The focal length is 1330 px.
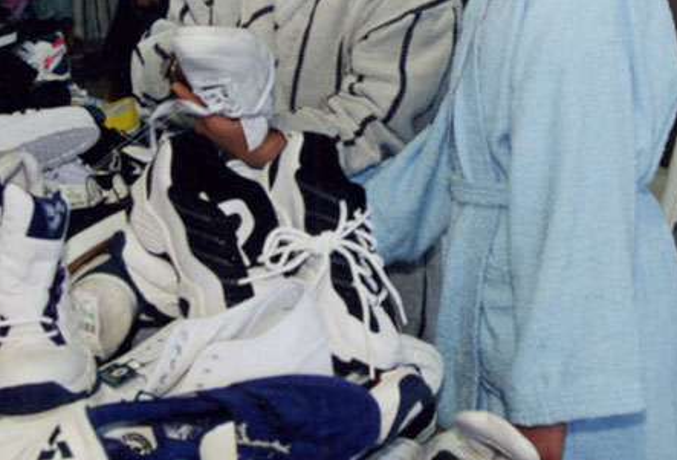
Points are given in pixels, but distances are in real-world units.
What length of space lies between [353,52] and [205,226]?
549mm

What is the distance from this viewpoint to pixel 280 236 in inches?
55.4

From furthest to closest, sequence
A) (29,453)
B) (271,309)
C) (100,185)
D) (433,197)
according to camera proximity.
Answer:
(100,185) > (433,197) > (271,309) > (29,453)

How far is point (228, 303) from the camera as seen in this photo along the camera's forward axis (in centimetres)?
139

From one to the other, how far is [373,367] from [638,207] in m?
0.42

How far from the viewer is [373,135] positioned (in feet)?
5.92

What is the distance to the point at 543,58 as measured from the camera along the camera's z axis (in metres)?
1.46

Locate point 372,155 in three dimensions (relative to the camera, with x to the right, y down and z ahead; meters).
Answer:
(0.04, -0.10, 1.78)

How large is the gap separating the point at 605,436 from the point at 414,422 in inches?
14.4

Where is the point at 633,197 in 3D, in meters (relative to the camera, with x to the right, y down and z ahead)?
(0.33, -0.04, 1.48)

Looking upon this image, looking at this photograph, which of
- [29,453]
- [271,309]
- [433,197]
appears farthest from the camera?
[433,197]

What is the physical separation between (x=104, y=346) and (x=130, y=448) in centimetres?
26

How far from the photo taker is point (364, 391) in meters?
1.23

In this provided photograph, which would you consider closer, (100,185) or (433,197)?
(433,197)

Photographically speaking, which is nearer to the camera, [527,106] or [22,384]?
[22,384]

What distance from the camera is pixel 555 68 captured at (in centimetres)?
146

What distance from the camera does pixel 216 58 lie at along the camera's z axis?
1.51 meters

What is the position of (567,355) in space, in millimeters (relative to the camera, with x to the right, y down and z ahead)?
(254, 139, 1473)

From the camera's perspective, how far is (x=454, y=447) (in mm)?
1336

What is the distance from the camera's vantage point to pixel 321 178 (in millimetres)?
1488

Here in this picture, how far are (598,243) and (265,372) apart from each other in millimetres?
426

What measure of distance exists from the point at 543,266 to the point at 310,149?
0.97 feet
